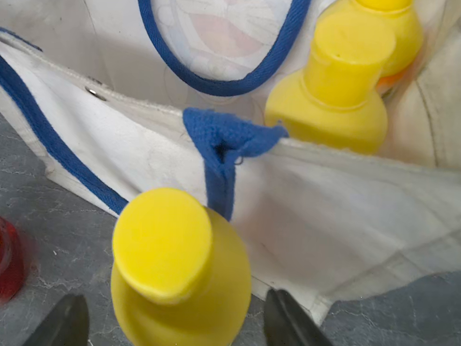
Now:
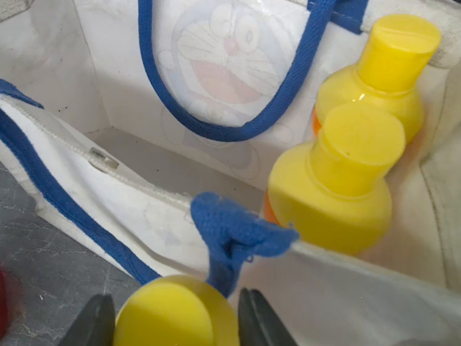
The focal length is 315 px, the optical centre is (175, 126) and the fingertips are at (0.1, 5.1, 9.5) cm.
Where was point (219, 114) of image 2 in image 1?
[220, 70]
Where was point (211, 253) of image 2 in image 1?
[204, 161]
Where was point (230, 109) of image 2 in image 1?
[231, 63]
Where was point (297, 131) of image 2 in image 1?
[295, 70]
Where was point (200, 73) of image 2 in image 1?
[200, 27]
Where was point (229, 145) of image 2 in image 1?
[232, 101]
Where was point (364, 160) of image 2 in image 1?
[354, 61]
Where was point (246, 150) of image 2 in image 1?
[249, 105]
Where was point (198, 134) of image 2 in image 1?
[200, 92]
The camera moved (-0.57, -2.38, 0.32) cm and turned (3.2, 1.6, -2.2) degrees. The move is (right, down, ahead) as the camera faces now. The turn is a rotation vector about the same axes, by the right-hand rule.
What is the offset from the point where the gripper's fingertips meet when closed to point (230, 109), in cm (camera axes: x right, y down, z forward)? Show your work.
Same point in image 1: (231, 63)
Lens distortion: small, but non-square pixels can throw off triangulation
Depth: about 32.2 cm
Right of the camera = (x - centre x) * depth / focal length = (230 - 175) * 32.2 / 315 = 5.6 cm
Down from the camera = (y - centre y) * depth / focal length = (109 - 126) * 32.2 / 315 = -1.7 cm
Offset = (right, down, depth) - fingertips = (5.6, -1.7, 32.2) - (0.1, 5.1, 9.5) = (5.5, -6.8, 22.7) cm
Between the fingers? no
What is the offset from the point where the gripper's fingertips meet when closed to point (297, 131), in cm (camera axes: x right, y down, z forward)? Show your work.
Same point in image 1: (295, 70)
Lens distortion: small, but non-square pixels can throw off triangulation
Depth: about 26.6 cm
Right of the camera = (x - centre x) * depth / focal length = (297 - 175) * 26.6 / 315 = 10.3 cm
Down from the camera = (y - centre y) * depth / focal length = (131 - 126) * 26.6 / 315 = 0.4 cm
Offset = (right, down, depth) - fingertips = (10.3, 0.4, 26.6) - (0.1, 5.1, 9.5) = (10.2, -4.7, 17.1) cm
Between the fingers? no
